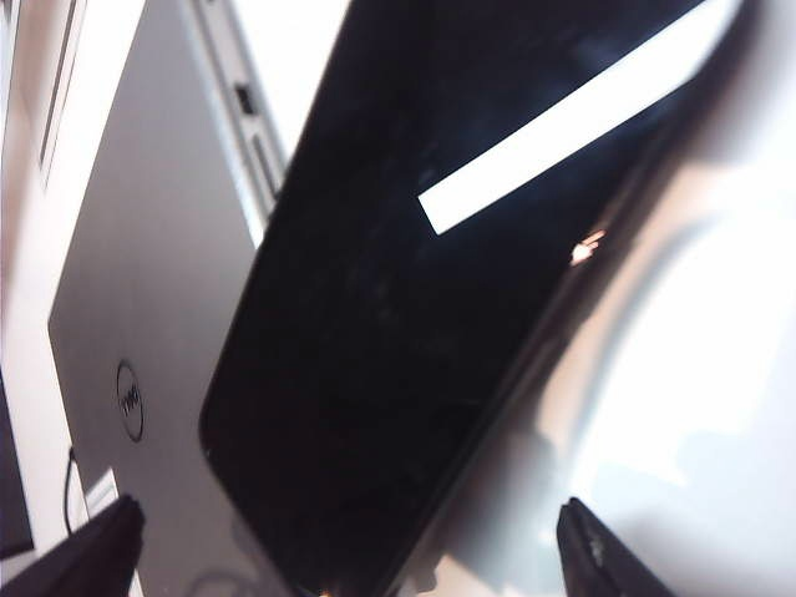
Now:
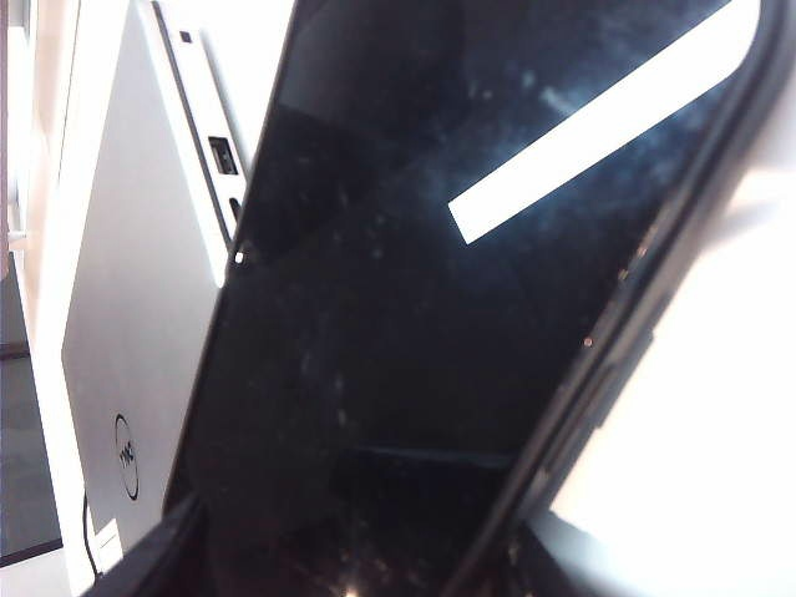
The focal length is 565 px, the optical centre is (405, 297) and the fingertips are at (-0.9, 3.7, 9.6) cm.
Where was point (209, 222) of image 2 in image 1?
[238, 161]
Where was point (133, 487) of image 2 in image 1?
[138, 429]
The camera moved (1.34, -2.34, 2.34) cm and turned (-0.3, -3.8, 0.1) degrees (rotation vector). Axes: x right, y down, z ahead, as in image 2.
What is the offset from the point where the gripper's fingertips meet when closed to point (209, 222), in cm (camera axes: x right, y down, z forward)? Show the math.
Same point in image 1: (238, 161)
Lens distortion: small
With the camera's turn undone = (238, 161) rotated by (0.3, 3.8, -0.1) degrees = (278, 160)
Parallax in x = 278 - 209 = 69 px
Pixels from centre = 278 - 405 = -127 px
Depth = (focal length * move right - pixels from centre * move ahead) / parallax = (565 * 1.34 - (-127) * 2.34) / 69 = (757.1 - (-297.18)) / 69 = 1054.28 / 69 = 15.3 cm
Right of the camera = (x - centre x) * depth / focal length = (209 - 405) * 15.3 / 565 = -5.3 cm
Down from the camera = (y - centre y) * depth / focal length = (222 - 297) * 15.3 / 565 = -2.0 cm
Offset = (right, down, depth) - fingertips = (-5.3, -2.0, 15.3) - (-0.9, 3.7, 9.6) = (-4.4, -5.7, 5.7) cm
Between the fingers? no
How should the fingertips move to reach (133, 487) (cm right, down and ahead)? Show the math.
Same point in image 1: (138, 429)
Lens distortion: small
With the camera's turn undone = (138, 429) rotated by (0.3, 3.8, -0.1) degrees = (183, 423)
Parallax in y = 423 - 487 = -64 px
Pixels from centre = 423 - 297 = 126 px
Depth = (focal length * move down - pixels from centre * move ahead) / parallax = (565 * (-2.34) - 126 * 2.34) / (-64) = (-1322.1 - 294.84) / (-64) = -1616.94 / (-64) = 25.3 cm
Right of the camera = (x - centre x) * depth / focal length = (133 - 405) * 25.3 / 565 = -12.2 cm
Down from the camera = (y - centre y) * depth / focal length = (487 - 297) * 25.3 / 565 = 8.5 cm
Offset = (right, down, depth) - fingertips = (-12.2, 8.5, 25.3) - (-0.9, 3.7, 9.6) = (-11.3, 4.8, 15.7) cm
Between the fingers? no
